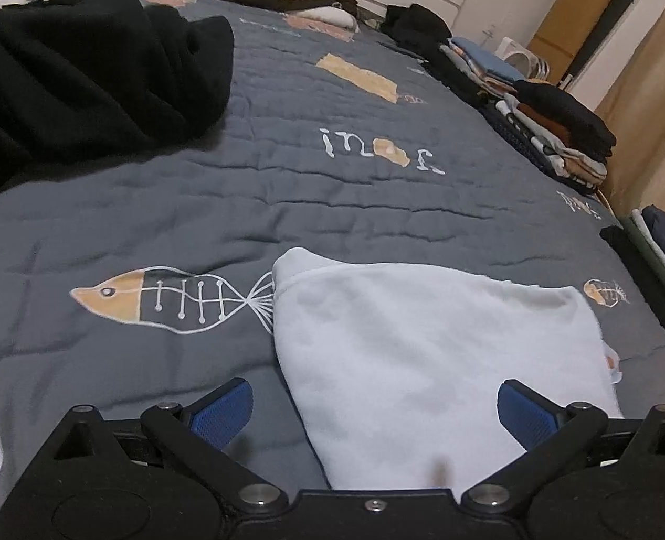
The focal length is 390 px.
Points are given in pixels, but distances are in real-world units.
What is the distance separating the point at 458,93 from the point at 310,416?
3.811ft

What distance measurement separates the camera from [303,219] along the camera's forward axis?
0.339 m

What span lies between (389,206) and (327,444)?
0.950ft

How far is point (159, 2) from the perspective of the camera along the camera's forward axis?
82.1 centimetres

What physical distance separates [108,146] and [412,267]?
0.854ft

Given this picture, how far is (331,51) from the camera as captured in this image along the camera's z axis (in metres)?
0.912

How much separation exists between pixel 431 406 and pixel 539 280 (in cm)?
31.1

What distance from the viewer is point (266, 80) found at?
572mm

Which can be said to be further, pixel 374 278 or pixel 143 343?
pixel 374 278

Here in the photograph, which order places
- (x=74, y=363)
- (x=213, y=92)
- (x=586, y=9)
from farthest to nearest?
(x=586, y=9) → (x=213, y=92) → (x=74, y=363)

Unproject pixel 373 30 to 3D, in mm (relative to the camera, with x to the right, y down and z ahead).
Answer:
(148, -1034, 1458)

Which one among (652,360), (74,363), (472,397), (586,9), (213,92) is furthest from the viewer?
(586,9)

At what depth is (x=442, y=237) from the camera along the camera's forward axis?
1.364ft

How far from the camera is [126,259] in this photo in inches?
9.21

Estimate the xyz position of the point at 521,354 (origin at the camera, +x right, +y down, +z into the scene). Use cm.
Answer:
(13.5, 6.1, 25.4)

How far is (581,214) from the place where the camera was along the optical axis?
709mm

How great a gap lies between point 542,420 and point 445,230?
13.65 inches

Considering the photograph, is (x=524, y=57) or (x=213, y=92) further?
(x=524, y=57)

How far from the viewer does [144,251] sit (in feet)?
0.803

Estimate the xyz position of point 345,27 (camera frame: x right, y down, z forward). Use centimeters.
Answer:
(2.3, -90.0, 125.2)

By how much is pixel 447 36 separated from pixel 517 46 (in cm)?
38.4

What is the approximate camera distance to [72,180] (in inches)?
10.09

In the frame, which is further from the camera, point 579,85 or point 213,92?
point 579,85
